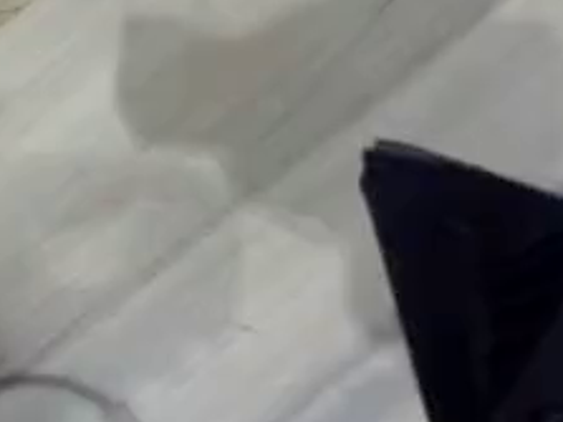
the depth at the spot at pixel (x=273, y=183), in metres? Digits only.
0.426
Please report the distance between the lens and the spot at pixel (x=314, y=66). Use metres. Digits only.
0.419
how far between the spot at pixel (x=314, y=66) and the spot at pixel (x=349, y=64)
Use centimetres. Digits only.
1.6
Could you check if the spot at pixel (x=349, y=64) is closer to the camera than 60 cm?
yes
